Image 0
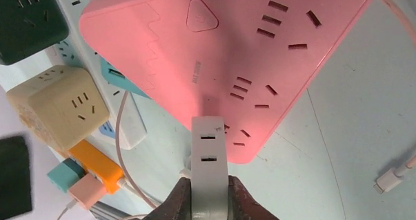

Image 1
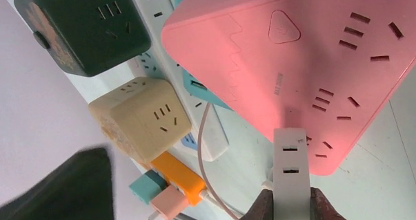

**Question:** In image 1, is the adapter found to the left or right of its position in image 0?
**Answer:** Right

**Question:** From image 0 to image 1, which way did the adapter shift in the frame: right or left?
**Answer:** Right

